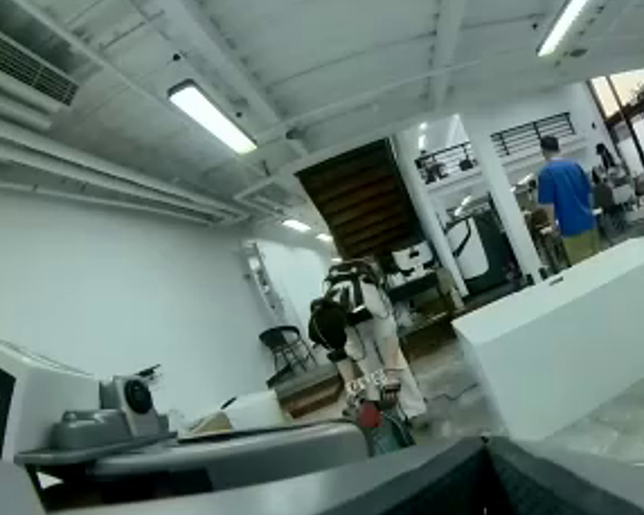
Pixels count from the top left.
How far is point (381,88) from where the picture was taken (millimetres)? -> Looks like 3108 millimetres.
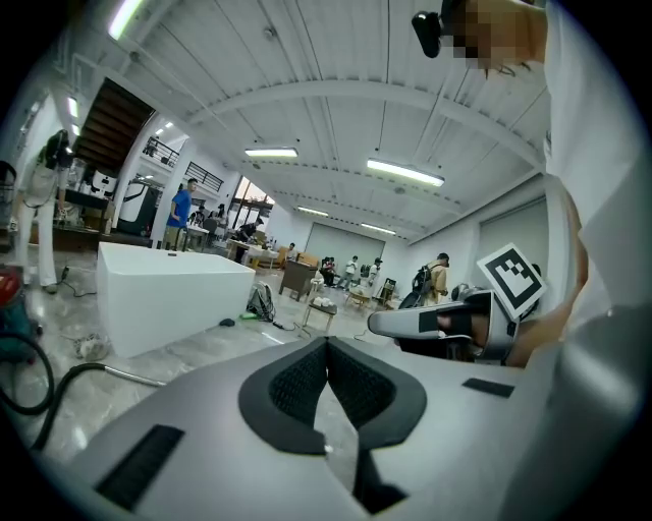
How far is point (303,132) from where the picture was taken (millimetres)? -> Looks like 2149 millimetres.
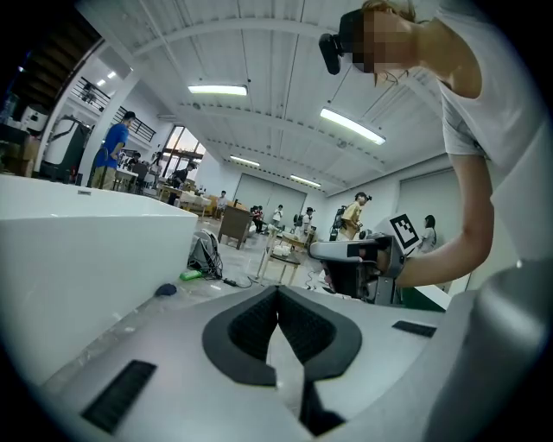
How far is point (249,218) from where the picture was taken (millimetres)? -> Looks like 2437 millimetres.
